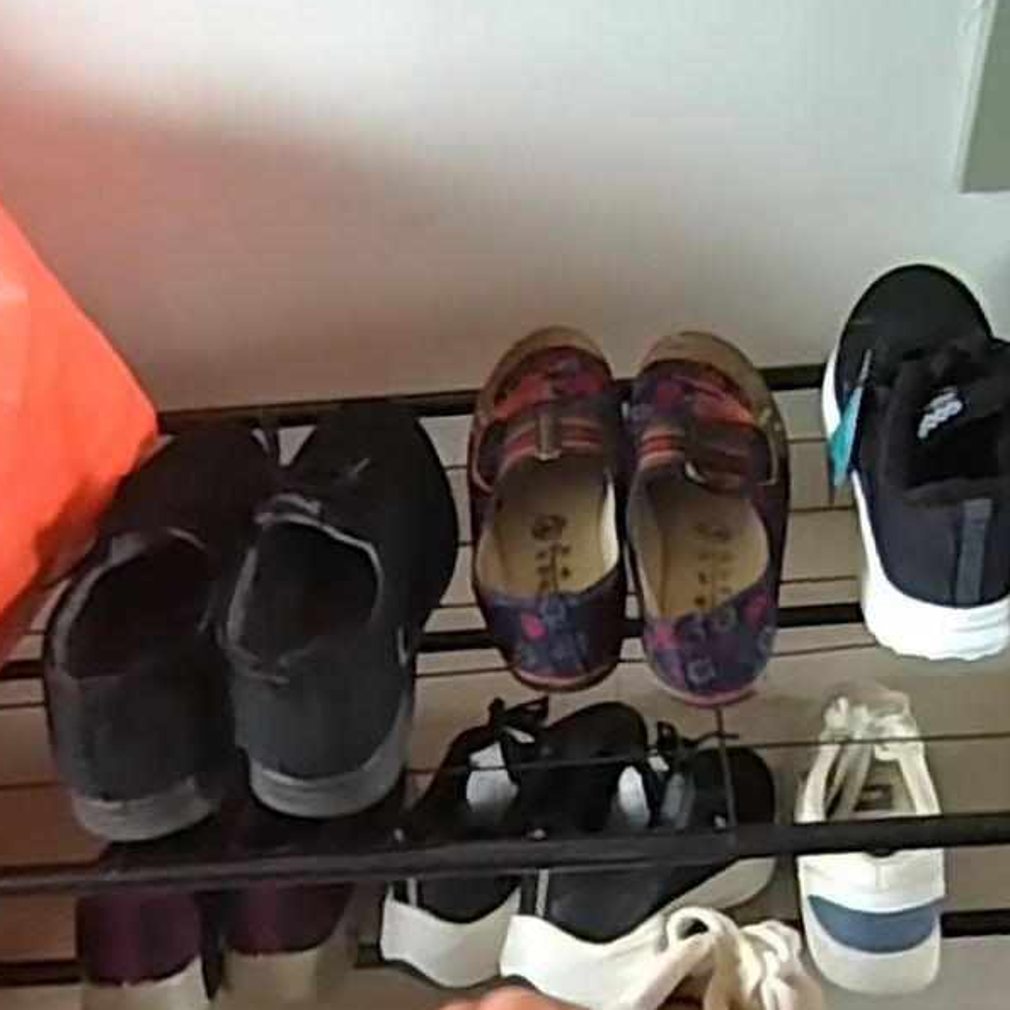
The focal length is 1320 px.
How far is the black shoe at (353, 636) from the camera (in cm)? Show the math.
Edge pixels: (387, 404), (284, 817)
Actual size parallel to the image plane ≈ 21.9 cm
Apparent size = √((387 - 284)² + (817 - 404)²) = 426 px
Distance = focal length × actual size / apparent size = 1320 × 21.9 / 426 = 67.9 cm
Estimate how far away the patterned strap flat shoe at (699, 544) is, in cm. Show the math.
Edge pixels: (708, 334), (708, 707)
Actual size parallel to the image plane ≈ 19.9 cm
Apparent size = 707 - 334 = 373 px
Distance = focal length × actual size / apparent size = 1320 × 19.9 / 373 = 70.4 cm
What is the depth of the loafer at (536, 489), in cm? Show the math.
Edge pixels: (545, 328), (550, 694)
Actual size parallel to the image plane ≈ 19.8 cm
Apparent size = √((550 - 545)² + (694 - 328)²) = 366 px
Distance = focal length × actual size / apparent size = 1320 × 19.8 / 366 = 71.4 cm
